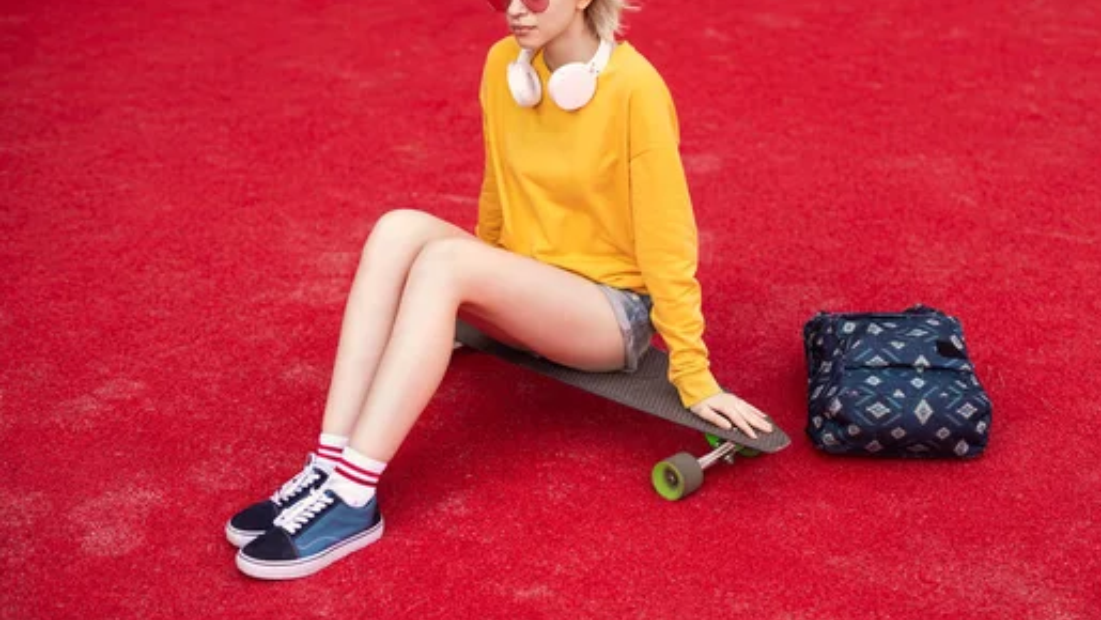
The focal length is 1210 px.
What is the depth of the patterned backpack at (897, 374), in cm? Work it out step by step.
Edge pixels: (807, 401), (991, 402)
Real size ≈ 35.2 cm
Apparent size = √((991 − 807)² + (402 − 401)²) = 184 px
Depth = focal length × real size ÷ apparent size = 1210 × 35.2 ÷ 184 = 231.5 cm
